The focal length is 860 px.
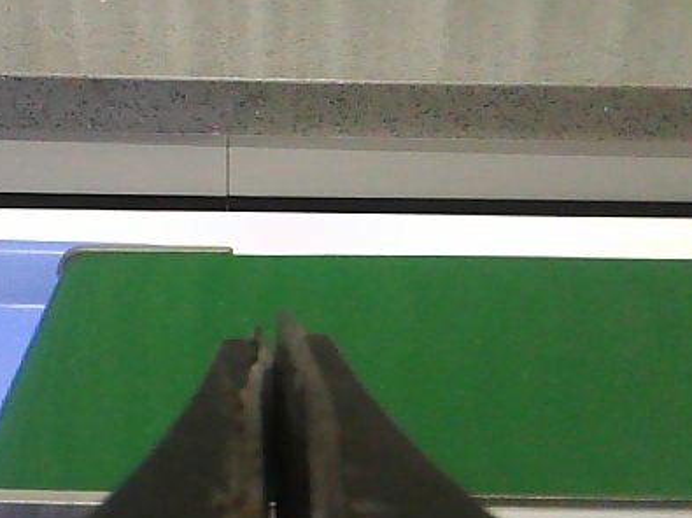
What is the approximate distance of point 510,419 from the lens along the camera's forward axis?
11.97 inches

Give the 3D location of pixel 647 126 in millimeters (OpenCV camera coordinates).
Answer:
(193, -86, 572)

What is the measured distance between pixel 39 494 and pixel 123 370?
0.209 ft

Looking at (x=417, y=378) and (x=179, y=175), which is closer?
(x=417, y=378)

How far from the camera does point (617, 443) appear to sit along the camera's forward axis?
0.297m

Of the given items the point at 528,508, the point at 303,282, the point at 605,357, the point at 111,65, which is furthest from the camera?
the point at 111,65

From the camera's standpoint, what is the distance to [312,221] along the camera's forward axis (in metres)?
0.574

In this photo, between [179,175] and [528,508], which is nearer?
[528,508]

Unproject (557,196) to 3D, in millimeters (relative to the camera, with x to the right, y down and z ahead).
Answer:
(146, -44, 611)

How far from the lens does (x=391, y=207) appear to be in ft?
1.986

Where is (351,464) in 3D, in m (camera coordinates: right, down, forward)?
(0.000, 0.019, 0.084)

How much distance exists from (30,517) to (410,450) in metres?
0.205

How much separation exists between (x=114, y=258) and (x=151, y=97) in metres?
0.194

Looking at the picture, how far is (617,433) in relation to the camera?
302 mm

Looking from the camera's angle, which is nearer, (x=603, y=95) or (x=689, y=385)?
(x=689, y=385)

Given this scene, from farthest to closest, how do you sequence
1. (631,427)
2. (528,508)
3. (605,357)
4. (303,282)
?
(303,282), (605,357), (631,427), (528,508)

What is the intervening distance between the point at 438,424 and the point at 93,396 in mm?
120

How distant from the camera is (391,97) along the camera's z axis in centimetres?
55.2

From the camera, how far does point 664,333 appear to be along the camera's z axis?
1.167 feet

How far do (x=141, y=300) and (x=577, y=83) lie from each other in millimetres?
334

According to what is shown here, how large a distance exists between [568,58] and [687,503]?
0.388m

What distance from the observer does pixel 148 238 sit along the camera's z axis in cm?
54.7

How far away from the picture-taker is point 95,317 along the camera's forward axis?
0.341m
